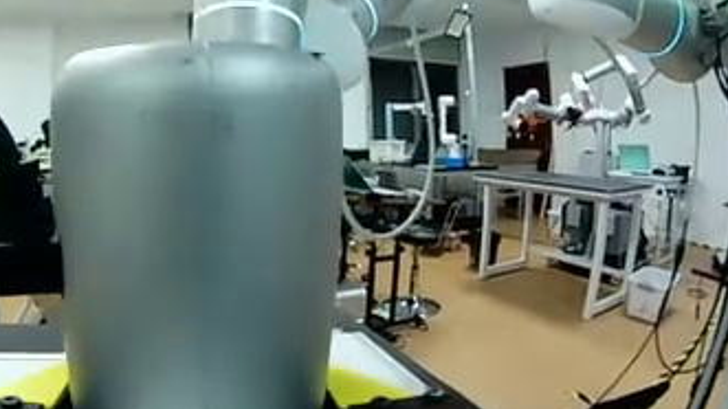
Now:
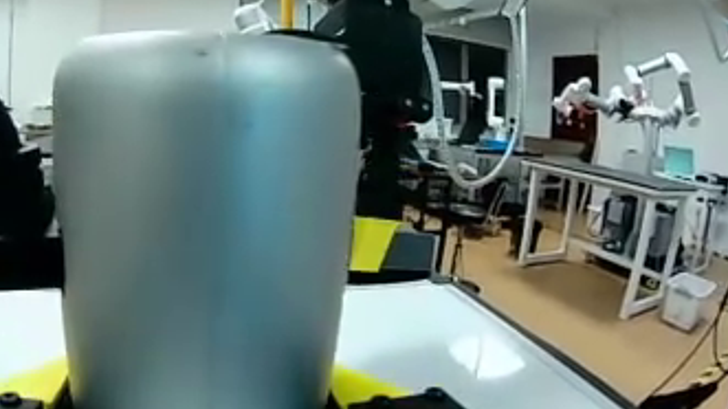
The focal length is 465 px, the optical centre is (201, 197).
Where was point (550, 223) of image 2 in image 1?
[510, 232]
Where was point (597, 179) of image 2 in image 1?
[548, 187]
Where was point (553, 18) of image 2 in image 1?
[501, 31]
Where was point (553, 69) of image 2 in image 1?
[504, 80]
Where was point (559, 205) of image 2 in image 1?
[519, 213]
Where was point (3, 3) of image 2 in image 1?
out of view
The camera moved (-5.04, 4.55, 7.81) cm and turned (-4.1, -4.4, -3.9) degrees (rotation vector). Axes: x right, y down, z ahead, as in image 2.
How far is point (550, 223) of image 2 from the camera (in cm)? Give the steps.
In image 1: (510, 232)
Lens distortion: too large to triangulate
Estimated depth ≈ 371.8 cm
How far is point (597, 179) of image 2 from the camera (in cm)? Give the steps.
In image 1: (548, 187)
Lens distortion: too large to triangulate
Estimated depth ≈ 202.5 cm
